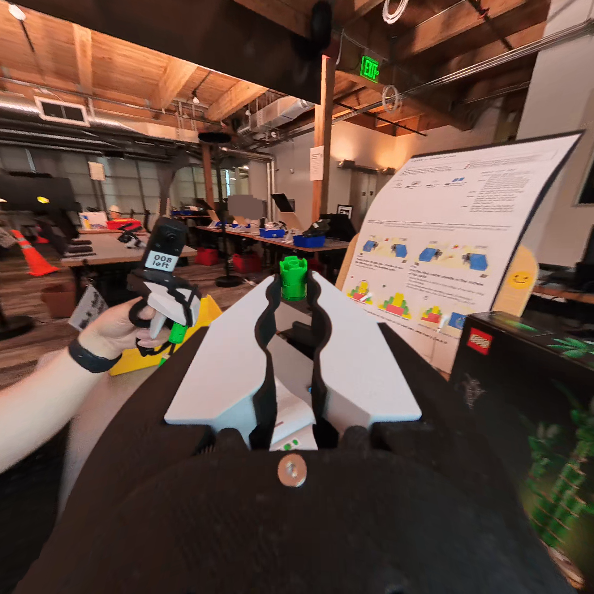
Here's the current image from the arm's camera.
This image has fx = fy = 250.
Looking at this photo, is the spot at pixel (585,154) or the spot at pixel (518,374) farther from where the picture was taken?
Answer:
The spot at pixel (585,154), it's more distant.
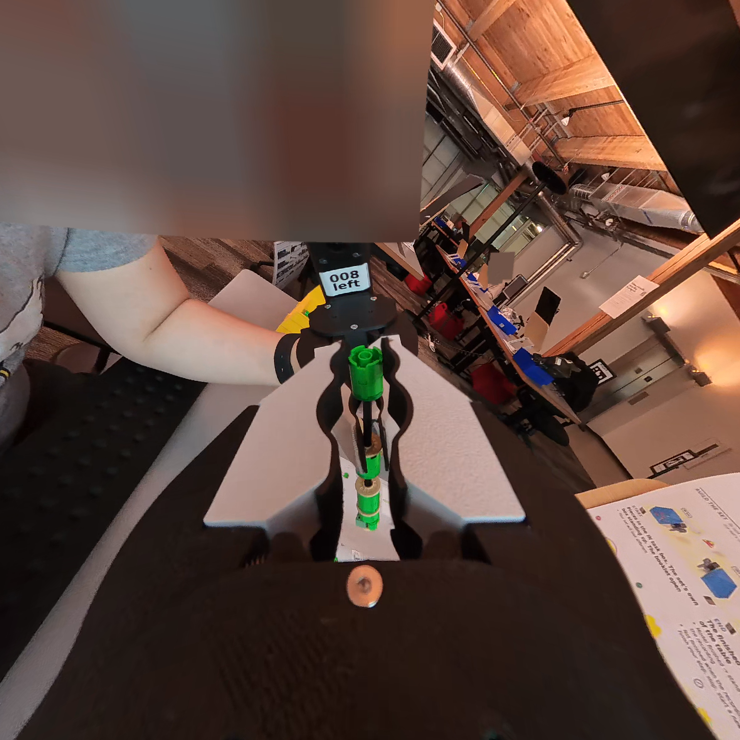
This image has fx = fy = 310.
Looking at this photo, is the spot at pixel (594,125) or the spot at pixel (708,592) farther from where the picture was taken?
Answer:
The spot at pixel (594,125), it's more distant.
